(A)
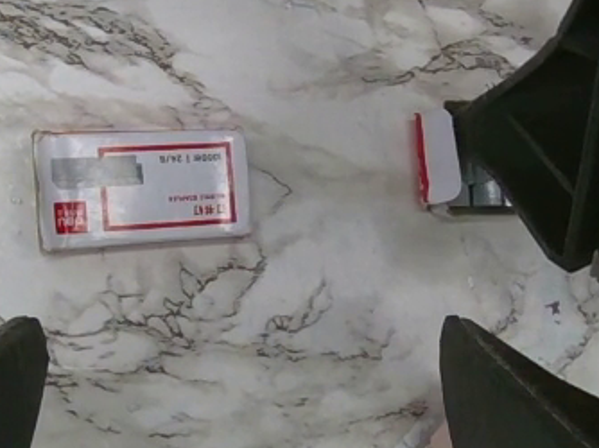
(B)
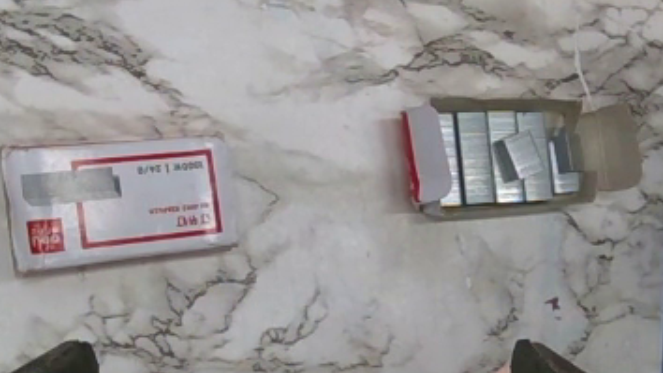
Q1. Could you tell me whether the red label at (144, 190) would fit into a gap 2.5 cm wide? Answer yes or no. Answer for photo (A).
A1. No.

